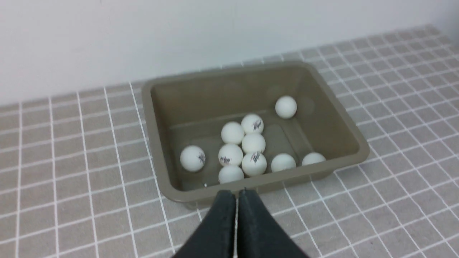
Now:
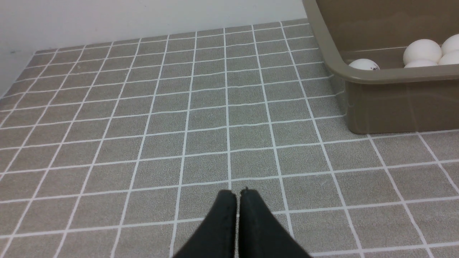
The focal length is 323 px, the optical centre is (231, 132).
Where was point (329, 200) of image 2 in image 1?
out of view
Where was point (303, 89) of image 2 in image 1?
[152, 166]
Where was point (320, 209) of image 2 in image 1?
out of view
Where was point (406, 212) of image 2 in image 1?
out of view
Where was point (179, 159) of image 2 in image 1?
[54, 257]
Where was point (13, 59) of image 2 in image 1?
out of view
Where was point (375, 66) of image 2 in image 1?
[200, 153]
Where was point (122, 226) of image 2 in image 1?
out of view
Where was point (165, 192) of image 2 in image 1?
out of view
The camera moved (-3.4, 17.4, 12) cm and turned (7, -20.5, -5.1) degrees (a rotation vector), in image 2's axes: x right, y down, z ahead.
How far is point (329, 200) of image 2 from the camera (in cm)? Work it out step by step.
Match in image 1: out of view, so can't triangulate
Depth by eye ≈ 28.4 cm
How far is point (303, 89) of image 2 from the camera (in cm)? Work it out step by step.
Match in image 1: (152, 166)
Lens distortion: small
With the camera's turn undone = (152, 166) rotated by (-7, 20.5, 5.1) degrees = (264, 204)
Parallax in y = 204 − 89 = 115 px
Pixels from centre = 204 − 132 = 72 px
Depth = (focal length × move down − pixels from centre × move ahead) / parallax = (323 × 17.4 − 72 × 12) / 115 = (5620.2 − 864) / 115 = 4756.2 / 115 = 41.4 cm
